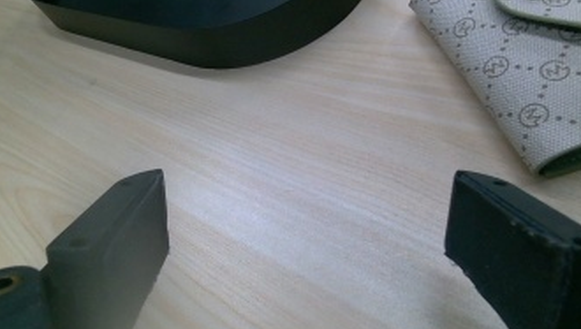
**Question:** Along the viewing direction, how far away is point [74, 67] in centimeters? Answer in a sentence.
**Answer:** It's roughly 26.2 cm from the lens.

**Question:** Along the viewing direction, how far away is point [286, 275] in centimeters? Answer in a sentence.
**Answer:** It's roughly 14.6 cm from the lens.

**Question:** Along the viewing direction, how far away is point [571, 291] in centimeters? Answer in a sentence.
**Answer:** It's roughly 6.5 cm from the lens.

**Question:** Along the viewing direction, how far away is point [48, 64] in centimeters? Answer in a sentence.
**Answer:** It's roughly 27.6 cm from the lens.

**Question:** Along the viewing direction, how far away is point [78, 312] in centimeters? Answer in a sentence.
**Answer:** It's roughly 6.4 cm from the lens.

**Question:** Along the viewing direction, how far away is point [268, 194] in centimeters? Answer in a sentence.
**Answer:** It's roughly 16.6 cm from the lens.

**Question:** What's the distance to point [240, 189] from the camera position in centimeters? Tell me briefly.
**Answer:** Depth: 17.2 cm.

